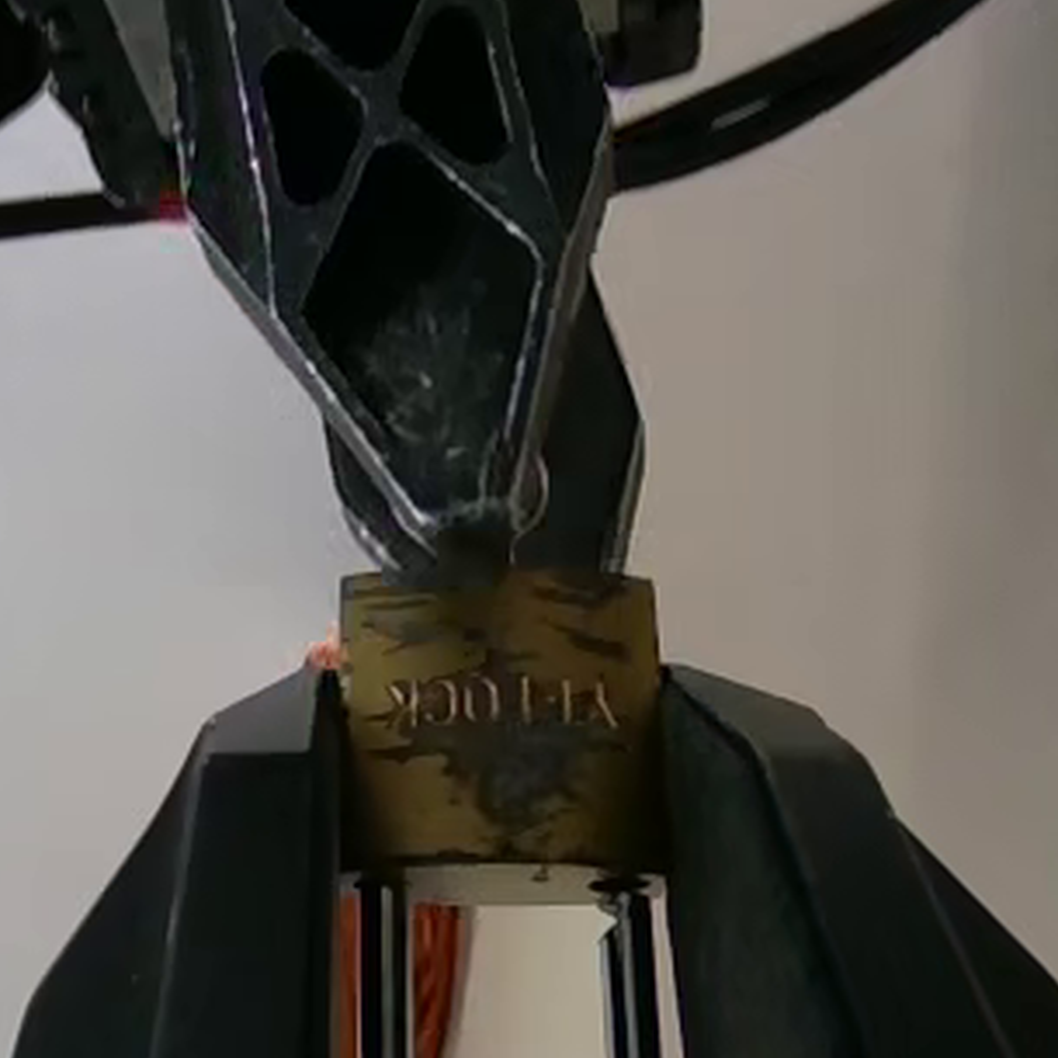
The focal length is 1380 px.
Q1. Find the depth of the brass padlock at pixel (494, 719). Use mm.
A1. 90 mm from the camera.

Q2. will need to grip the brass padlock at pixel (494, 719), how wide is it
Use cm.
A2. Maybe 2.1 cm.

